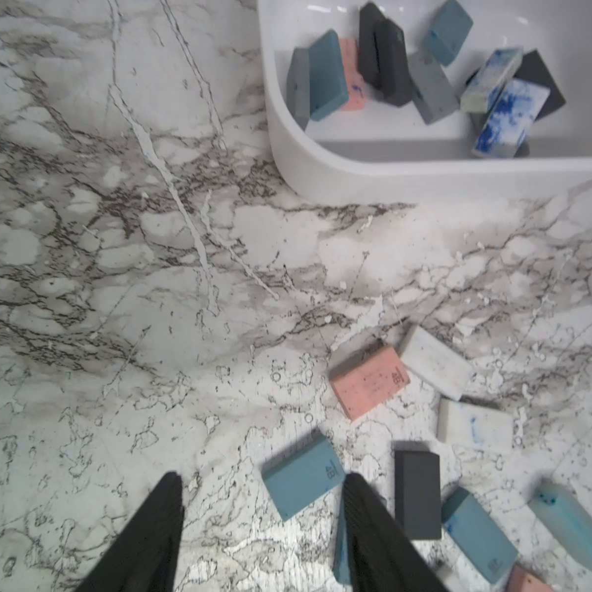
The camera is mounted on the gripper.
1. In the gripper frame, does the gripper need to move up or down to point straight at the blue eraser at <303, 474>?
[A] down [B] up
A
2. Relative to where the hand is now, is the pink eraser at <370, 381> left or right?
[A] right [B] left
A
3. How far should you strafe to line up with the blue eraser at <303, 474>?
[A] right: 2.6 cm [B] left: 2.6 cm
A
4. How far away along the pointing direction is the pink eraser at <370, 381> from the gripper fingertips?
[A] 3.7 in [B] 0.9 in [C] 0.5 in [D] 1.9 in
A
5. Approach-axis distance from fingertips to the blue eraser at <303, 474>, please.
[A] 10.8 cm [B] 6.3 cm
B
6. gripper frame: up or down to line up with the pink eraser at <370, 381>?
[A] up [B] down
B
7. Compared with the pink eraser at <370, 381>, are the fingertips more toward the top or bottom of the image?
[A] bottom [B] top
A
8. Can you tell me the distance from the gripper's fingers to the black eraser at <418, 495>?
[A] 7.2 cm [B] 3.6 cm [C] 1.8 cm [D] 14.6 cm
D
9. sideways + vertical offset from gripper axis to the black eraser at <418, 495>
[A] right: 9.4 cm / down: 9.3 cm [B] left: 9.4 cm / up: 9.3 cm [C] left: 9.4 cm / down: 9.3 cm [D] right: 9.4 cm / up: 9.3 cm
A
